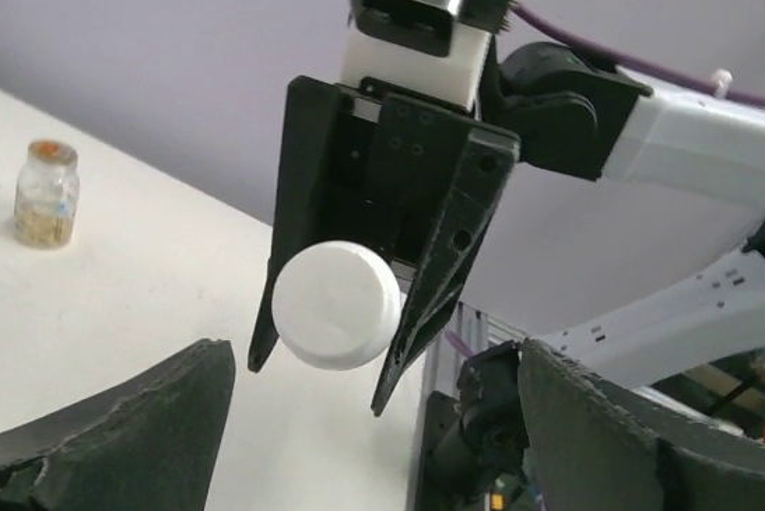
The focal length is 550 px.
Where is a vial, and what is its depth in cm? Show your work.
Location: (46, 193)
Opposite edges: (40, 246), (53, 141)
Size in the image = √((53 − 40)² + (246 − 141)²) = 106 px
Real size ≈ 10.1 cm
Distance = focal length × real size ÷ size in the image = 550 × 10.1 ÷ 106 = 52.4 cm
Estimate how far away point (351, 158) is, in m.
0.26
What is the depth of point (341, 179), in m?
0.26
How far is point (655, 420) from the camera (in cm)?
8.8
